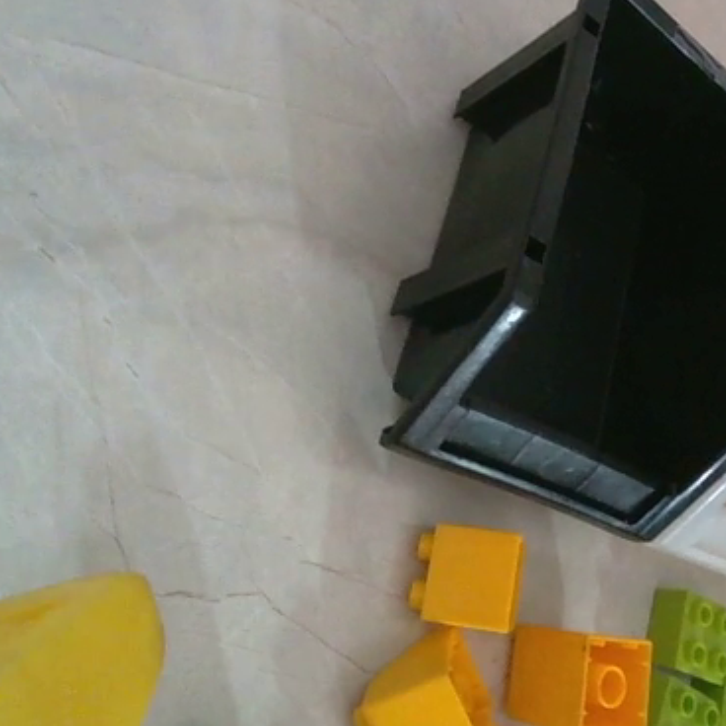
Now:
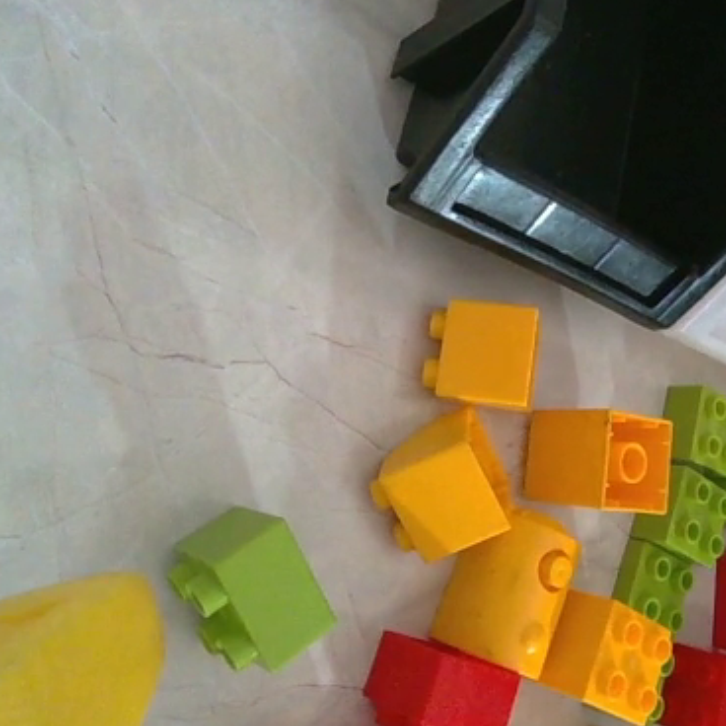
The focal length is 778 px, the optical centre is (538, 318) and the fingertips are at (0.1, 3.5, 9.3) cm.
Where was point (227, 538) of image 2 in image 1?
out of view
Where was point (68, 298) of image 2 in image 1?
[80, 546]
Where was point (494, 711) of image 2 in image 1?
out of view
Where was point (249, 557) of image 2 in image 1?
out of view
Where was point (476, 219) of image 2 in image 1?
[462, 456]
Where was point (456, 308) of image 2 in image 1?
[444, 532]
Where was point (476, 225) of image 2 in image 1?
[463, 461]
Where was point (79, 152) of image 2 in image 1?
[103, 409]
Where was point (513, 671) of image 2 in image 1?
out of view
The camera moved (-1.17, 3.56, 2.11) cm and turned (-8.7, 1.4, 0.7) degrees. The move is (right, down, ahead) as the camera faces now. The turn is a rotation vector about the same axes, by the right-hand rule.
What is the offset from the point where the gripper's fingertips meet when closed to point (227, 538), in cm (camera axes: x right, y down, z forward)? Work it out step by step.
Same point in image 1: out of view, so can't triangulate
Depth by eye ≈ 18.9 cm
Right of the camera = (x − centre x) × depth / focal length = (227 − 538) × 18.9 / 778 = -7.6 cm
Down from the camera = (y − centre y) × depth / focal length = (538 − 318) × 18.9 / 778 = 5.3 cm
Offset = (right, down, depth) − fingertips = (-7.6, 5.3, 18.9) − (0.1, 3.5, 9.3) = (-7.7, 1.8, 9.6) cm
Between the fingers? no
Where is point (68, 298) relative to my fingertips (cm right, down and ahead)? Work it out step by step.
Same point in image 1: (80, 546)
Lens distortion: small
With the camera's turn undone = (80, 546) rotated by (8.7, -1.4, -0.7) degrees = (72, 430)
Parallax in y = 430 − 298 = 132 px
Pixels from centre = 430 − 318 = 112 px
Depth = (focal length × move down − pixels from centre × move ahead) / parallax = (778 × 3.56 − 112 × 2.11) / 132 = (2769.68 − 236.32) / 132 = 2533.36 / 132 = 19.2 cm
Right of the camera ≈ -11.8 cm
Down from the camera ≈ -0.5 cm
Offset = (right, down, depth) − fingertips = (-11.8, -0.5, 19.2) − (0.1, 3.5, 9.3) = (-11.9, -4.0, 9.9) cm
Between the fingers? no
